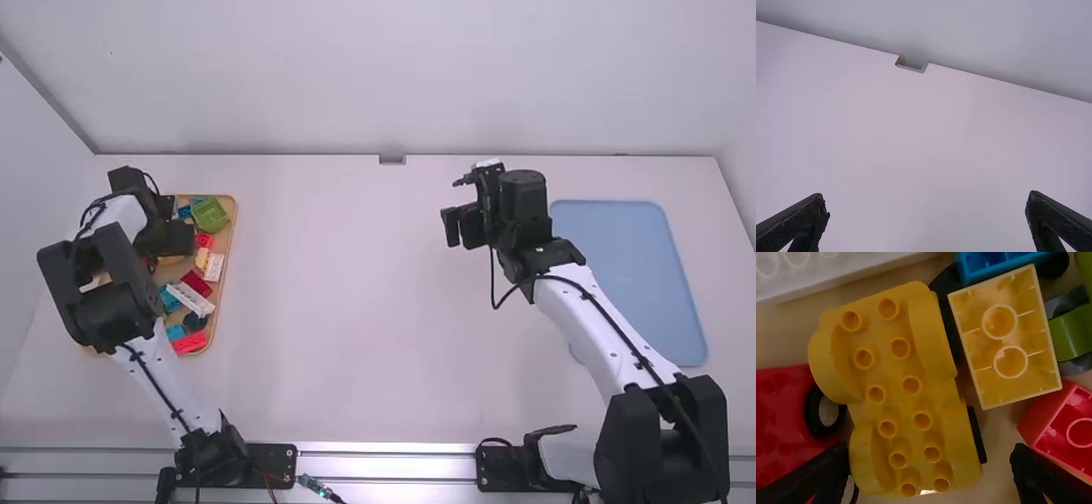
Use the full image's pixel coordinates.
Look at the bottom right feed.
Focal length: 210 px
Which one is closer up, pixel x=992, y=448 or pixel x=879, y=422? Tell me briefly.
Pixel x=879, y=422 is closer.
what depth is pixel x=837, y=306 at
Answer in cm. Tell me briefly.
Approximately 10.7cm.
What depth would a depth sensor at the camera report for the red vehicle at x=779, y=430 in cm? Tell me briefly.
Roughly 9.3cm.
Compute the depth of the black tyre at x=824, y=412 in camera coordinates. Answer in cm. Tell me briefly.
Roughly 10.2cm from the viewpoint.
